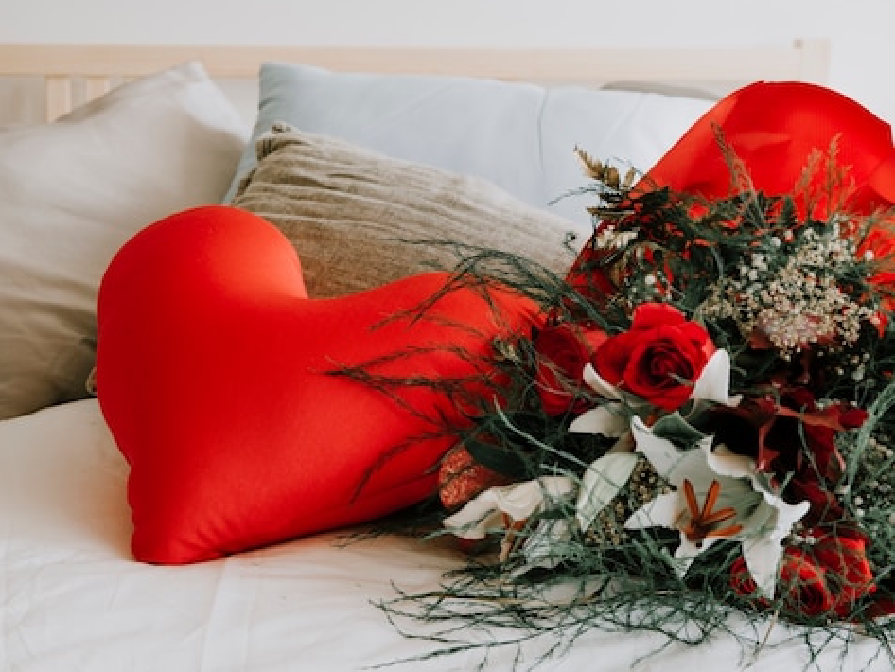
Estimate the distance that separates the white pillow @ <477, 125> and the white lily @ <716, 504>. (Unit: metres)
Answer: approximately 0.90m
Calculate the distance from the beige pillow @ <40, 224> to the ribbed beige cushion @ <388, 214>. (Unit: metres)
Answer: approximately 0.49m
I'd like to know the distance between the wooden plank @ <309, 55> and the red heart-shaped cushion @ <271, 385>. (Unit: metres)
Answer: approximately 1.17m
Tell me the distance from the viewpoint to the white pillow @ <477, 125>. (Unit: metres)
Answer: approximately 2.34m
The red heart-shaped cushion @ <271, 385> — depth, in metres?
Answer: approximately 1.68m
Of the two, the ribbed beige cushion @ <388, 214> and the white lily @ <716, 504>, which is closest to the camera?
Answer: the white lily
